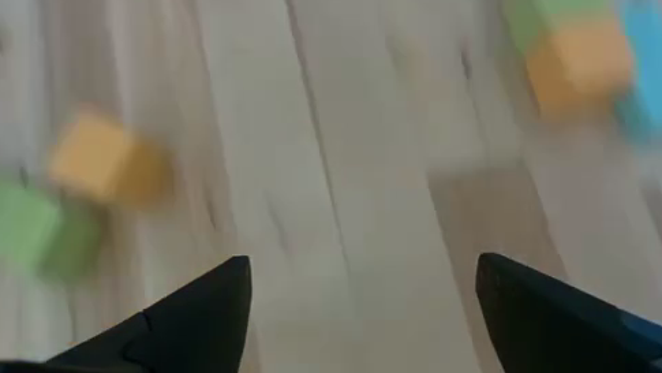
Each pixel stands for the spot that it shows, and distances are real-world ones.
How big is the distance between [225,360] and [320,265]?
106 millimetres

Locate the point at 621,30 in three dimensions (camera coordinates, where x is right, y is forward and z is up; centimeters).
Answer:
(11.9, 18.3, 6.3)

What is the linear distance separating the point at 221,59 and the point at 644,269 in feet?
0.695

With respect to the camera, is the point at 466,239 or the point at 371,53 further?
the point at 371,53

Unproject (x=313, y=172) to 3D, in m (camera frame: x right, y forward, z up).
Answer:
(-0.008, 0.201, 0.006)

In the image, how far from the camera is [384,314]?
184 millimetres

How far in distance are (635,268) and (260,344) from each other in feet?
0.530

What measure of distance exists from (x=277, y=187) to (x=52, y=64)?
13.2 centimetres

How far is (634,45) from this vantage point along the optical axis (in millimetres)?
194

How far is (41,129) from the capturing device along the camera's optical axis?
0.687 feet

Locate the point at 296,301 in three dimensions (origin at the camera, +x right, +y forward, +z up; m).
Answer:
(-0.015, 0.186, -0.049)

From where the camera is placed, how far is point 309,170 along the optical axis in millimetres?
201

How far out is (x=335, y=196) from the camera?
19.8 cm

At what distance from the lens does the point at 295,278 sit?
189 millimetres

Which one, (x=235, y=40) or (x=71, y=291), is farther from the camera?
(x=235, y=40)

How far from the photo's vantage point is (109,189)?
6.70 inches

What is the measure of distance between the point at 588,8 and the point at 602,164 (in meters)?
0.067

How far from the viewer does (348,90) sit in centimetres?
21.1

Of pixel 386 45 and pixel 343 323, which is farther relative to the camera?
pixel 386 45

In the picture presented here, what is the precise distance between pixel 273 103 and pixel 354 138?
4.2cm

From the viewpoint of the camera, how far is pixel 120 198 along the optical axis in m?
0.179
